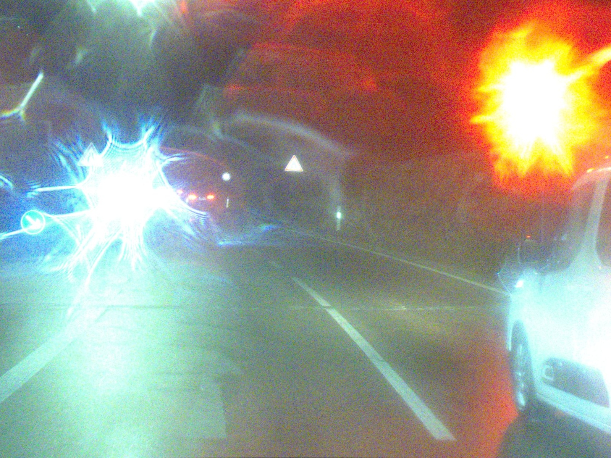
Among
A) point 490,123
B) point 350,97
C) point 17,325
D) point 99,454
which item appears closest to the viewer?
point 99,454

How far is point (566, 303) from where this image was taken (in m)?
7.89

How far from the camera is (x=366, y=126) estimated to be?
5964cm

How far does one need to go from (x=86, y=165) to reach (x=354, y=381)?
3095 cm

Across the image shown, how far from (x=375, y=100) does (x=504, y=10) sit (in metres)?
25.8

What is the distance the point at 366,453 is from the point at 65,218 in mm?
26031

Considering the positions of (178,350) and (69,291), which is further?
(69,291)

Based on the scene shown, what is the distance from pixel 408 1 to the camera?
58.2 m

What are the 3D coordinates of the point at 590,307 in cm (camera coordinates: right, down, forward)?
(161, 44, 741)

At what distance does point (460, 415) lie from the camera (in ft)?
30.6

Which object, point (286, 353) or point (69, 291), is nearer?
point (286, 353)

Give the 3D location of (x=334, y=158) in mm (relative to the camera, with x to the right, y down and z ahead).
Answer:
(1315, -3211, 59742)

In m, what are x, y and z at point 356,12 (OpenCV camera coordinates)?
(2.78, -11.66, 70.77)

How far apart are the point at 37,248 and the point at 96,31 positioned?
9.90 meters

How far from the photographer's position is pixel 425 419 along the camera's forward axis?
9.08 m

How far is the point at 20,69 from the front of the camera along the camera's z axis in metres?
32.7

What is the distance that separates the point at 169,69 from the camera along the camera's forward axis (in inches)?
1614

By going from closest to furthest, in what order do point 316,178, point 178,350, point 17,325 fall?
1. point 178,350
2. point 17,325
3. point 316,178

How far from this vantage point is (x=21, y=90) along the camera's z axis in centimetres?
3282

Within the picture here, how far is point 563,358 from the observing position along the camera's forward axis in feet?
26.8

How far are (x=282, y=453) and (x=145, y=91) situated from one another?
33838 mm

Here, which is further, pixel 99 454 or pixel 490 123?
pixel 490 123

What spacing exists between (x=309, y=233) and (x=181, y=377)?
49195mm
